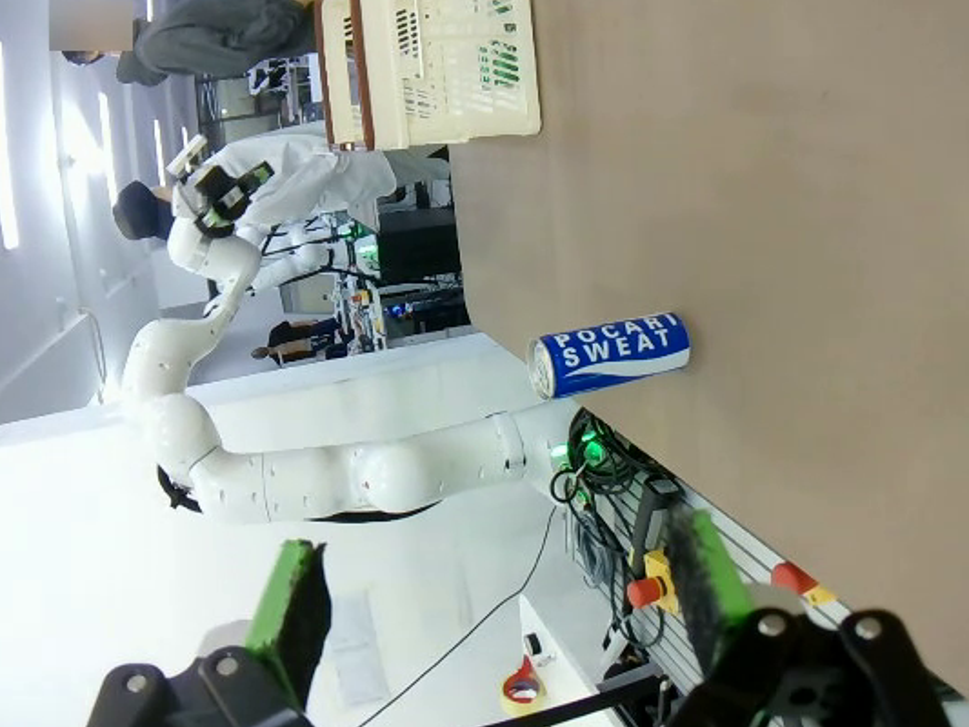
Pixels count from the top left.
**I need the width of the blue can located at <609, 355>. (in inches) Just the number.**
2.0

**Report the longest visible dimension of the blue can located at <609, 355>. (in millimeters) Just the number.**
136

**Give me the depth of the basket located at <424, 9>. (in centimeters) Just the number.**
63.0

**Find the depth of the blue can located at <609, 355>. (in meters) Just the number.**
0.512

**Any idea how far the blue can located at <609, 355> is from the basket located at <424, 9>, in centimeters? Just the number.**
42.6

